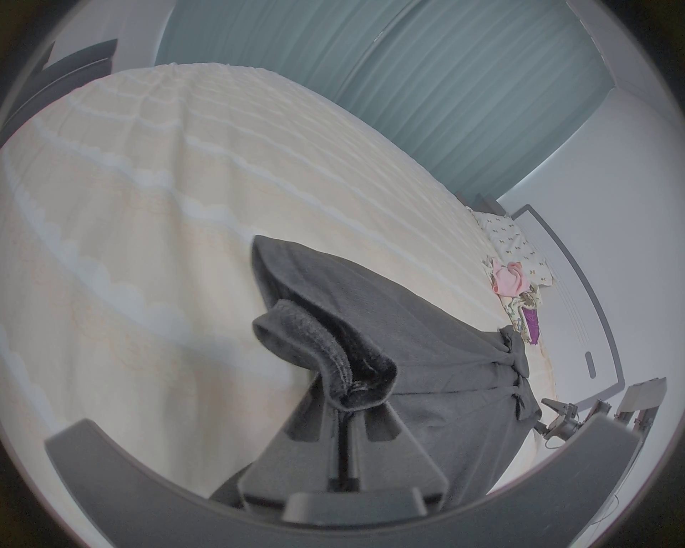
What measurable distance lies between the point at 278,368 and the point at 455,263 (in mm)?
364

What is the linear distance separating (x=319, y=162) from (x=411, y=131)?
137.1 cm

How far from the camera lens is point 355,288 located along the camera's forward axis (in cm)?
12.6

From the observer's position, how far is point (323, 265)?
0.397 feet

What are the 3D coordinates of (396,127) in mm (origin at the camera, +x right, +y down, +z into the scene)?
(401, -1068, 1100)

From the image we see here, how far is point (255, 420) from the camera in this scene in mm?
66

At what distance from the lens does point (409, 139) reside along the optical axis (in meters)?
1.154

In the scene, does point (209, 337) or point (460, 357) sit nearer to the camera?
point (209, 337)

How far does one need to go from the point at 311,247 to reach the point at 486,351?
24.2 centimetres

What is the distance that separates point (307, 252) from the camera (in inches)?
4.77

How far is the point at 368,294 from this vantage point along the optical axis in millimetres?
130

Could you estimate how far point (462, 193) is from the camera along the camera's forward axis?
4.852 ft

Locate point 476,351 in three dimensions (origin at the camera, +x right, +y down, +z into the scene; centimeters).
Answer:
(15.9, 9.2, 17.9)

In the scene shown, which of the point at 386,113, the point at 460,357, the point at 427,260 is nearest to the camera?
the point at 460,357

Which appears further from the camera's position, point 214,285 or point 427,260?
point 427,260

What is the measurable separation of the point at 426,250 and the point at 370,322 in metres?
0.197

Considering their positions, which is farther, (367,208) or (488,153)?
(488,153)

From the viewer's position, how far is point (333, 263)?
0.127 meters

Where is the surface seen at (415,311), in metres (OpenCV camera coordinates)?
(0.065, 0.033, 0.154)

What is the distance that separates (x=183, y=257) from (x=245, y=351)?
6.2 cm

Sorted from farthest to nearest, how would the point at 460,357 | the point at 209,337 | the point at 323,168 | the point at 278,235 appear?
the point at 323,168
the point at 460,357
the point at 278,235
the point at 209,337

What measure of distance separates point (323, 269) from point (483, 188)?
2.043m

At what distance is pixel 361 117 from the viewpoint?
1081 millimetres
